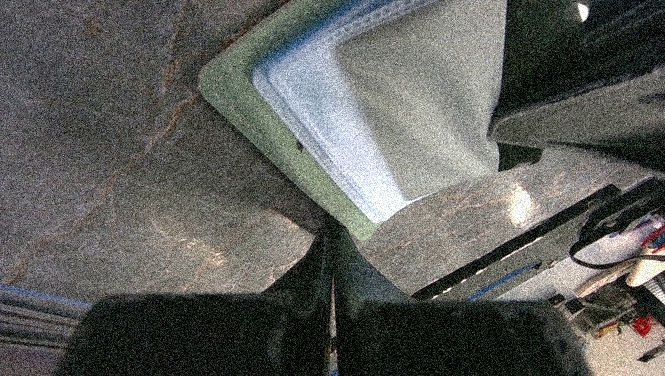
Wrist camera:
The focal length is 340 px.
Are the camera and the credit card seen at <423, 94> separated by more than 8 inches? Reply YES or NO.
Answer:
NO
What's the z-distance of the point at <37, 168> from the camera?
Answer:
3 inches
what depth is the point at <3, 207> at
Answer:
3 inches
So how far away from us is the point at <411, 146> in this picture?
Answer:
4 inches
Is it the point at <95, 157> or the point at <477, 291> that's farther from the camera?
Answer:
the point at <477, 291>
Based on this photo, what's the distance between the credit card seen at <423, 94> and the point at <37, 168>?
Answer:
4 inches
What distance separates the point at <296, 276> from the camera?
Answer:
3 inches
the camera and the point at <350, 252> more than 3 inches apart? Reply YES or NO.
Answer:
YES
